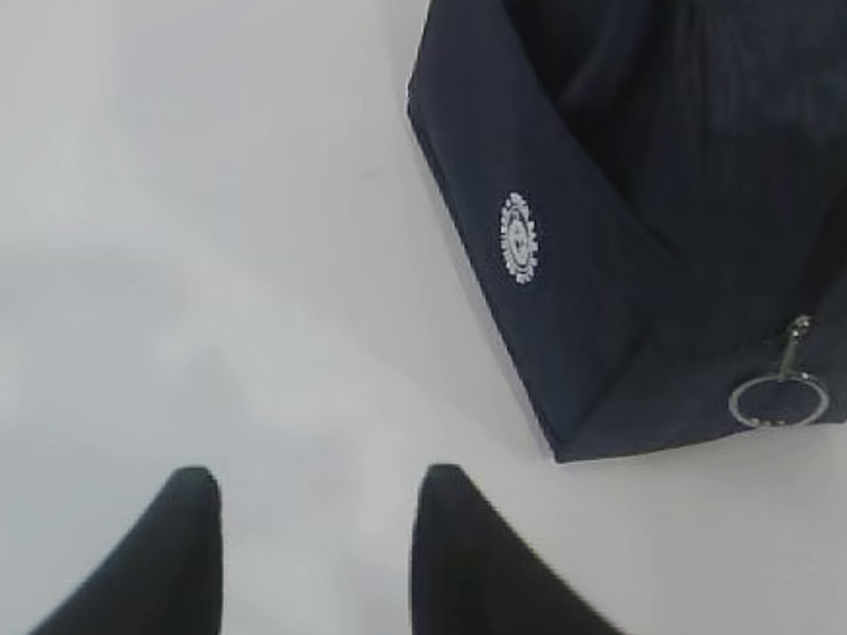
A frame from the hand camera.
Depth of the bag seen at (x=686, y=140) from the viewer?
1) 0.047 m
2) 0.082 m
3) 0.142 m
4) 0.246 m
4)
wrist view, how much up or down to line the jaws with the bag seen at (x=686, y=140)?
1) 0.021 m down
2) 0.021 m up
2)
lateral offset of the bag seen at (x=686, y=140) from the gripper fingers?
1) 0.095 m left
2) 0.095 m right
2)
